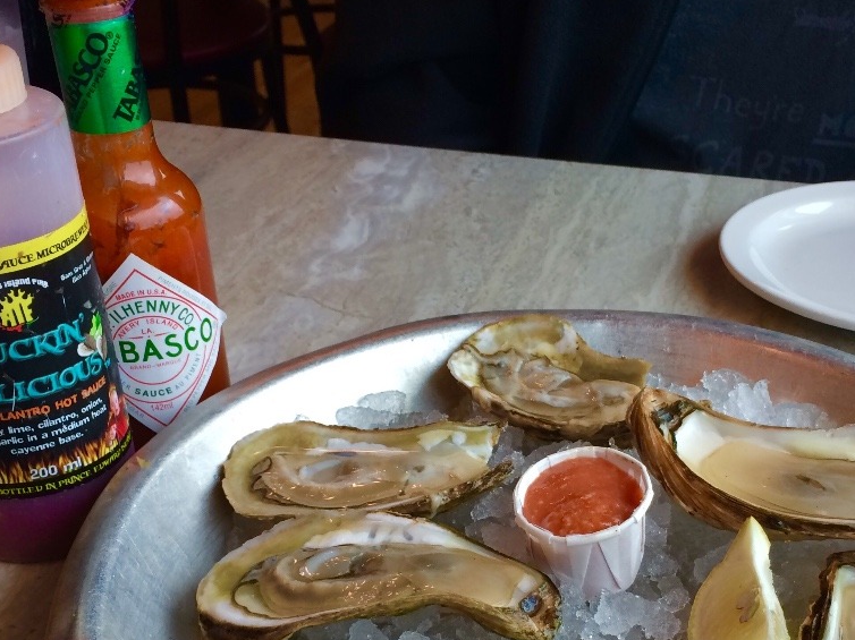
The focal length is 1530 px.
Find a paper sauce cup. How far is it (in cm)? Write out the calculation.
Position in the image: (591, 548)
Endpoints: (575, 449), (601, 592)
Size in the image = √((601 − 575)² + (592 − 449)²) = 145 px
True size ≈ 4.4 cm
Depth = focal length × true size ÷ size in the image = 1530 × 4.4 ÷ 145 = 46.4 cm
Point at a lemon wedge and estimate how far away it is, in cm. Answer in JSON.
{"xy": [743, 620], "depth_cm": 41.8}
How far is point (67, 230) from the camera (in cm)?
42.8
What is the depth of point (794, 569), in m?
0.475
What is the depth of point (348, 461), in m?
0.505
